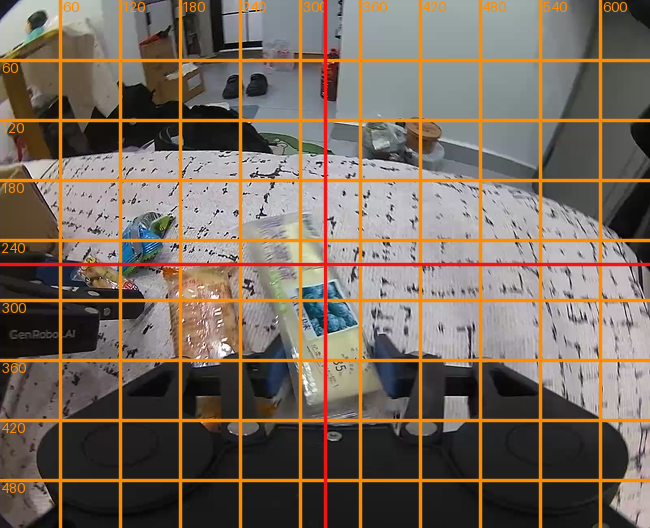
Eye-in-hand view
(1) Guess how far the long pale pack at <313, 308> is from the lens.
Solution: approx. 13.6 cm
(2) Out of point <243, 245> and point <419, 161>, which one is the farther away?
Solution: point <419, 161>
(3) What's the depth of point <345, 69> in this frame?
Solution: approx. 102.0 cm
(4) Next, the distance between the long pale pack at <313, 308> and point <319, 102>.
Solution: approx. 156.0 cm
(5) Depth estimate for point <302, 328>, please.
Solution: approx. 13.1 cm
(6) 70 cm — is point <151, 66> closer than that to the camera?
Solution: no
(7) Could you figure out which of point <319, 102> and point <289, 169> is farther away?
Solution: point <319, 102>
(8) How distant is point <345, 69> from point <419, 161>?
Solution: approx. 47.8 cm
